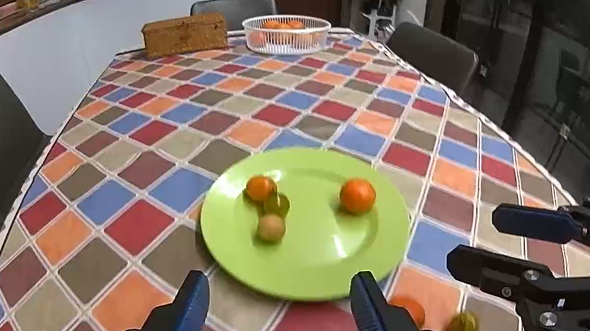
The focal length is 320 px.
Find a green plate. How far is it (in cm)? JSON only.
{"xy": [327, 243], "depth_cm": 31.4}
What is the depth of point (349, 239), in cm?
31.7
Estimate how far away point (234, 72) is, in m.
0.696
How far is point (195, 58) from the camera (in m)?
0.802
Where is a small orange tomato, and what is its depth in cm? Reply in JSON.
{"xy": [261, 187], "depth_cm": 34.1}
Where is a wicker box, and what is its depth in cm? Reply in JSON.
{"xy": [204, 31], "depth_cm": 82.3}
